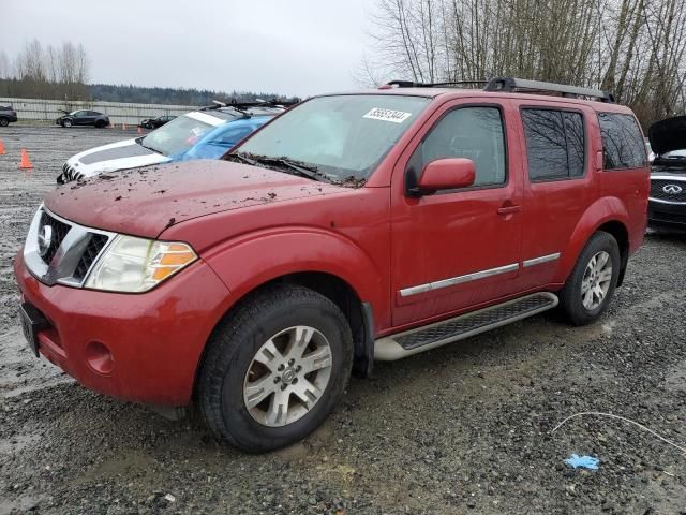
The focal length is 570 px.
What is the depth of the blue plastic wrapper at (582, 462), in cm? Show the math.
Edge pixels: (565, 459), (599, 464)
Physical size ≈ 17.6 cm
Size in the image = sqrt((599 - 565)^2 + (464 - 459)^2) = 34 px
Distance = focal length * physical size / size in the image = 570 * 17.6 / 34 = 295.1 cm
